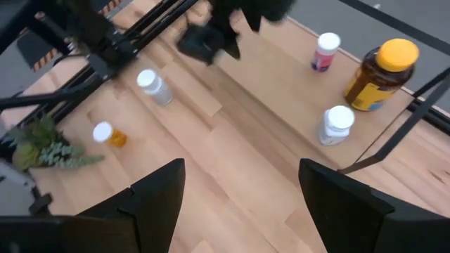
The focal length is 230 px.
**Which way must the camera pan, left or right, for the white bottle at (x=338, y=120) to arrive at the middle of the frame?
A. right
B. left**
A

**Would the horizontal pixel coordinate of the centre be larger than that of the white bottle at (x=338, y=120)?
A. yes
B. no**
B

